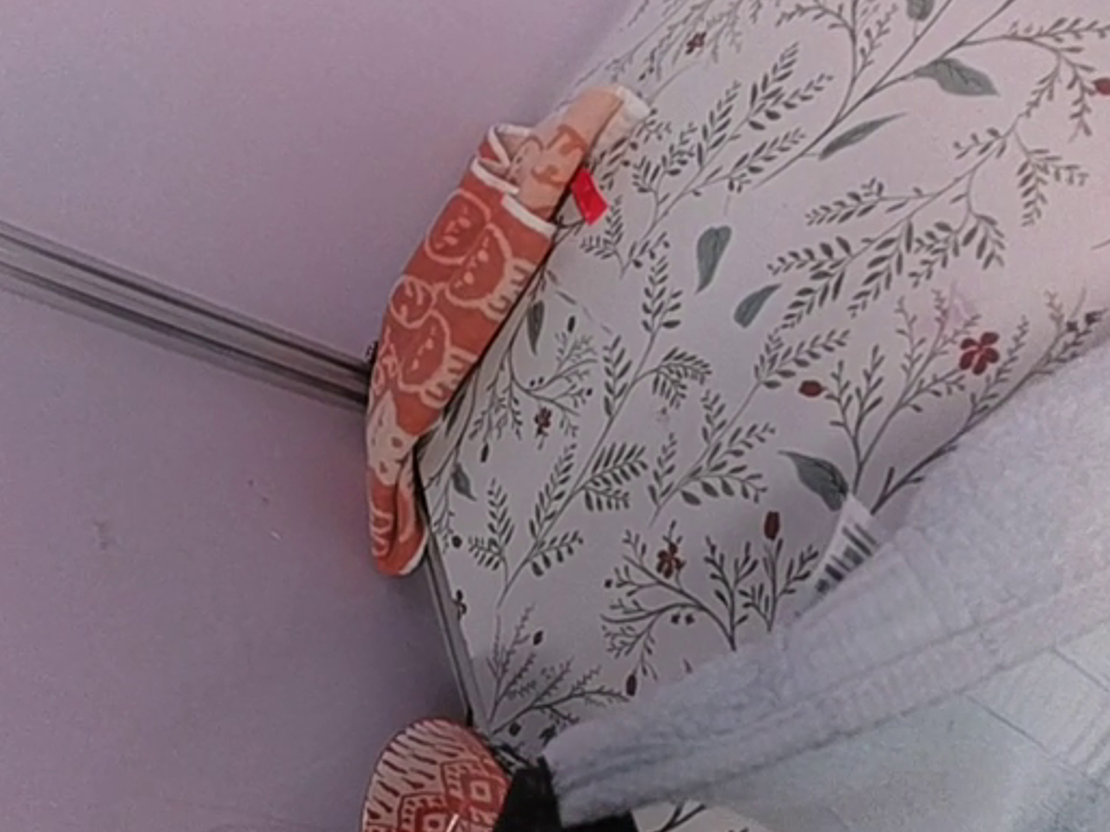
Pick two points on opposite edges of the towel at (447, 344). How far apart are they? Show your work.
Actual span ≈ 25.9 cm
Opposite edges: (370, 496), (571, 102)
Span in pixels = sqrt((571 - 370)^2 + (496 - 102)^2) = 442 px
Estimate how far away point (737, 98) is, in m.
0.324
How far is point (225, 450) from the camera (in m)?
0.452
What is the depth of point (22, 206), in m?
0.392
